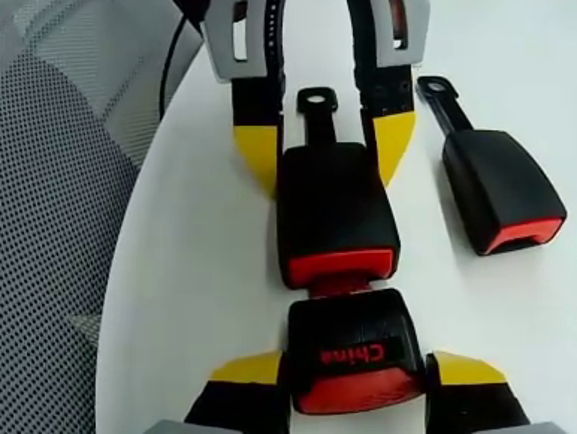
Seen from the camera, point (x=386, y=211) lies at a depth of 5 inches.
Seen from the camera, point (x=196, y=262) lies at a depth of 7 inches.
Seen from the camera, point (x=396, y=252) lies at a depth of 5 inches.
